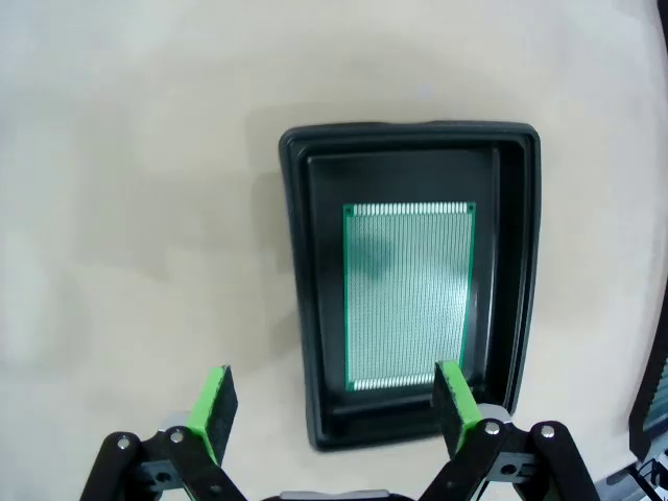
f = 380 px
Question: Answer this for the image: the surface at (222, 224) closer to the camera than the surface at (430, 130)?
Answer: No

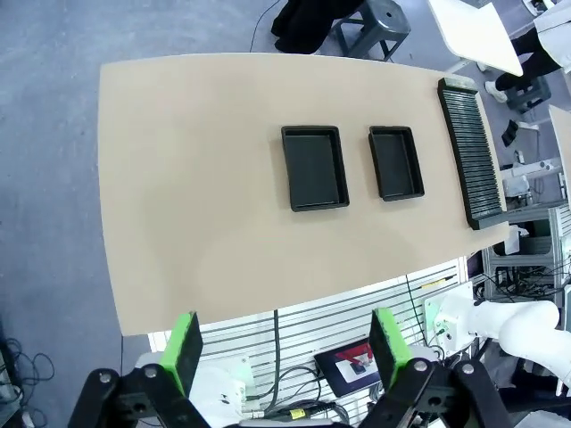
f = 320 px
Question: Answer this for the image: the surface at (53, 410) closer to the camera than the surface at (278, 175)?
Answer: No

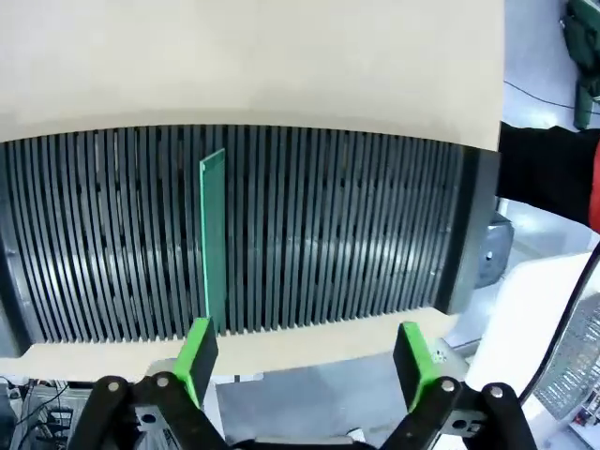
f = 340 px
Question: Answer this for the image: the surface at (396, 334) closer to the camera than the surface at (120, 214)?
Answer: No

